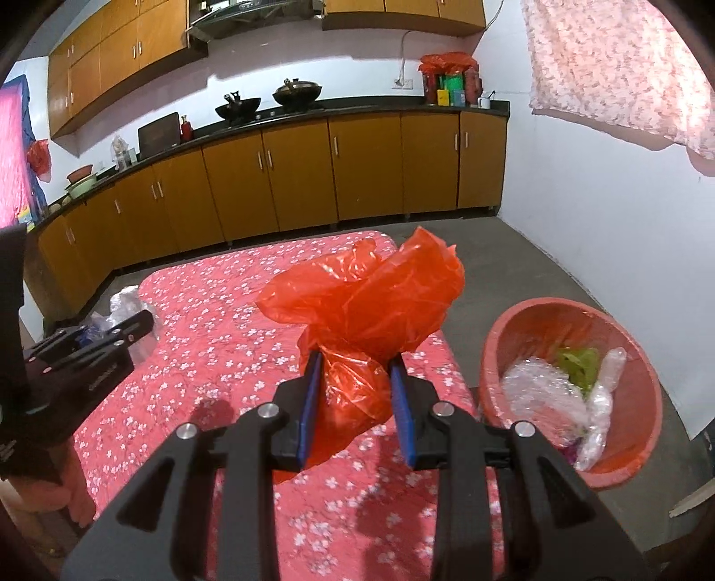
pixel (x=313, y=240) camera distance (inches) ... 20.5
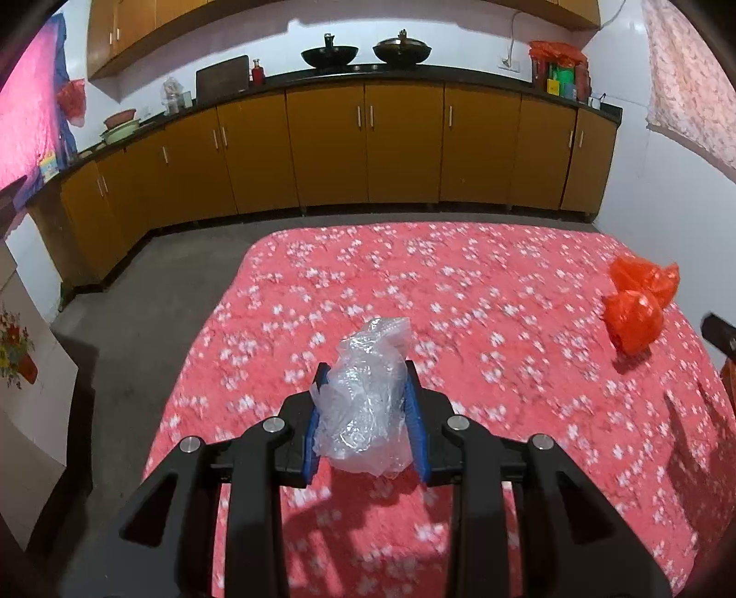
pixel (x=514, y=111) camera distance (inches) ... 41.5
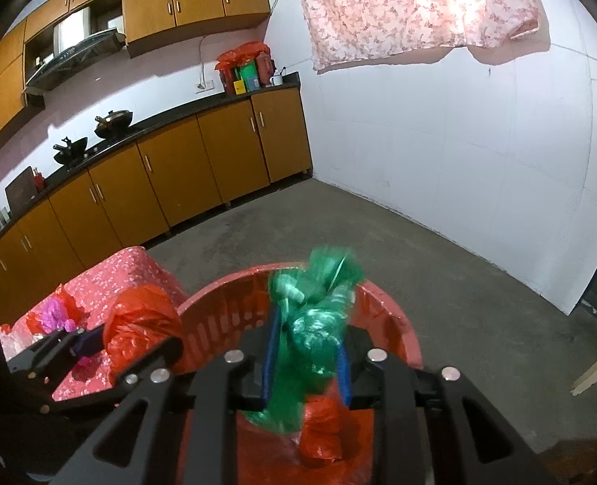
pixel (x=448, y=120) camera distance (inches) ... 29.8
